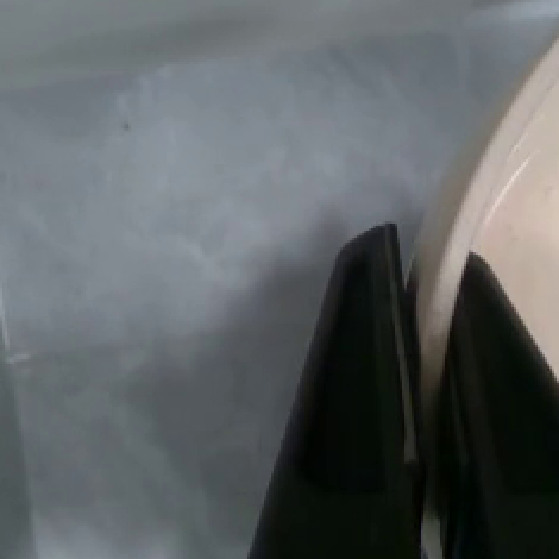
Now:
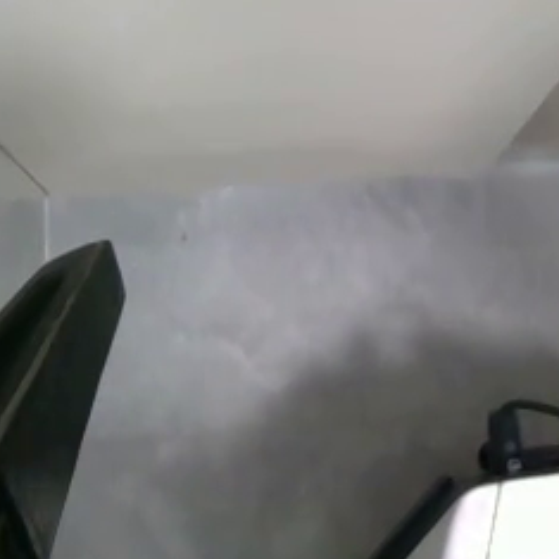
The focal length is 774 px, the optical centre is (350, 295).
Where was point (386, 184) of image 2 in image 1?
[350, 44]
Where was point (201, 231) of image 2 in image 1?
[142, 117]
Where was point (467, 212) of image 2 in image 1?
[447, 71]
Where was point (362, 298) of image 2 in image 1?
[330, 181]
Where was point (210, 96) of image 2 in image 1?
out of view
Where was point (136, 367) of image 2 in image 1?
[88, 274]
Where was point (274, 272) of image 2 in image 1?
[229, 158]
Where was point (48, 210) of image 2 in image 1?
out of view
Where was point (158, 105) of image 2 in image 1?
out of view
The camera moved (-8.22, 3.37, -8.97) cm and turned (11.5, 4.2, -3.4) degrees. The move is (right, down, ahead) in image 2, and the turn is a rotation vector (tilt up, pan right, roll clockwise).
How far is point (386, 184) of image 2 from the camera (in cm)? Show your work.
Same point in image 1: (350, 44)
Lens distortion: small
Without the rotation = (350, 44) rotated by (-11.5, -4.2, 3.4) degrees = (304, 206)
Parallax in x = 304 - 386 = -82 px
Pixels from centre = 304 - 350 = -46 px
Depth = (focal length * move right - pixels from centre * move ahead) / parallax = (774 * (-8.22) - (-46) * (-8.97)) / (-82) = (-6362.28 - 412.62) / (-82) = -6774.9 / (-82) = 82.6 cm
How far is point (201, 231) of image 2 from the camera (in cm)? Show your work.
Same point in image 1: (142, 117)
Lens distortion: small
Without the rotation = (142, 117) rotated by (-11.5, -4.2, 3.4) degrees = (93, 260)
Parallax in x = 93 - 201 = -108 px
Pixels from centre = 93 - 350 = -257 px
Depth = (focal length * move right - pixels from centre * move ahead) / parallax = (774 * (-8.22) - (-257) * (-8.97)) / (-108) = (-6362.28 - 2305.29) / (-108) = -8667.57 / (-108) = 80.3 cm
